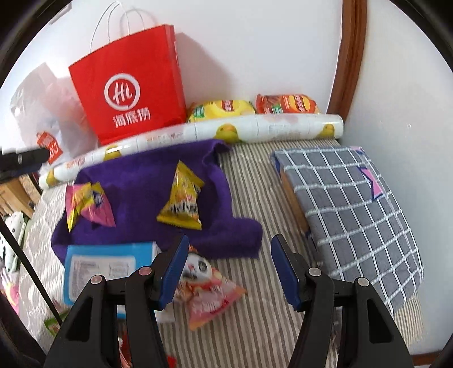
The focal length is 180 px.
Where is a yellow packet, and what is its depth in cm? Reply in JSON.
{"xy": [184, 200], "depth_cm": 22.8}
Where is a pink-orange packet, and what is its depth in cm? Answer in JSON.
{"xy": [209, 291], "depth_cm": 15.9}
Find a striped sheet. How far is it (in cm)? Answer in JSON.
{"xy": [255, 311], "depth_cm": 17.6}
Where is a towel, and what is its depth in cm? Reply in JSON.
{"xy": [136, 180], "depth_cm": 31.1}
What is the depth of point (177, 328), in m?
0.160
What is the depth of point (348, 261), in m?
0.176
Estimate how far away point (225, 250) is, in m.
0.215
